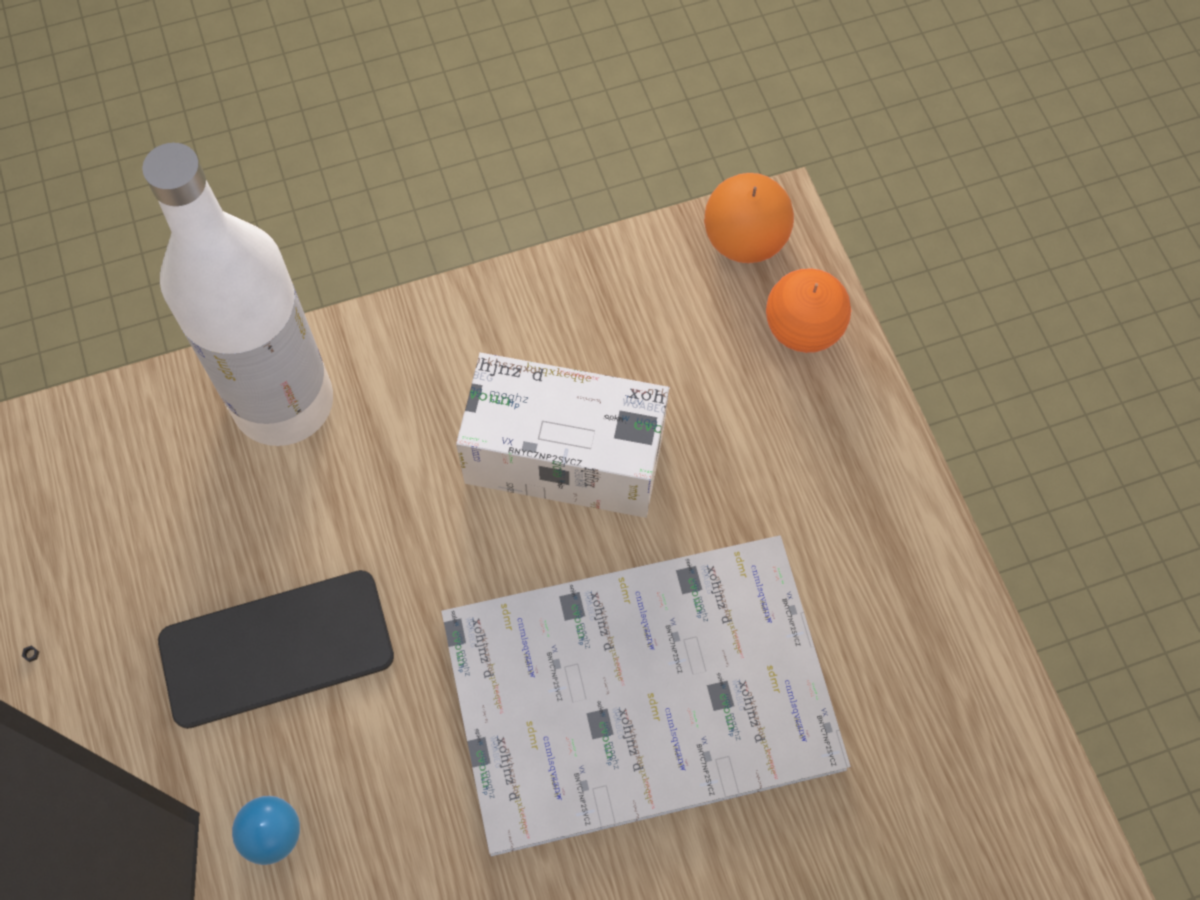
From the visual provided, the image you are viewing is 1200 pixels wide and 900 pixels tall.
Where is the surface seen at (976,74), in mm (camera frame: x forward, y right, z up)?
(2054, 559, 558)

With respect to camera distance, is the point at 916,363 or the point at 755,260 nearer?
the point at 755,260

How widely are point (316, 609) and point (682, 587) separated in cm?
25.4

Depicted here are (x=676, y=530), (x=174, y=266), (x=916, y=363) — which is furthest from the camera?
(x=916, y=363)

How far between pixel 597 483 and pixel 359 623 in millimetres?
191

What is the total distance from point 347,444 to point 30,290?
3.559 feet

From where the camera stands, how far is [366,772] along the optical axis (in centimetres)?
92.4

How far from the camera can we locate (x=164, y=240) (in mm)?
1930

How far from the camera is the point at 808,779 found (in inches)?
36.39

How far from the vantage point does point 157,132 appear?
1999 millimetres

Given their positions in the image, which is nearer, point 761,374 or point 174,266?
point 174,266

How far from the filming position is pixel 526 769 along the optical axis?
2.990ft

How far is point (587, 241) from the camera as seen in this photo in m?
1.085

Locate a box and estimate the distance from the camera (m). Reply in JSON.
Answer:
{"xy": [562, 434], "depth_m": 0.940}

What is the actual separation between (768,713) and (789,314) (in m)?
0.287

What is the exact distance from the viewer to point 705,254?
42.58 inches

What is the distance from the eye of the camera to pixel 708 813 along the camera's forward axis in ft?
3.006

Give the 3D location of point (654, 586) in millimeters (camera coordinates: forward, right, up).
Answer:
(961, 38, -95)

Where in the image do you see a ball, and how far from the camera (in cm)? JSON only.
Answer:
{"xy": [266, 830], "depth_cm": 86.8}
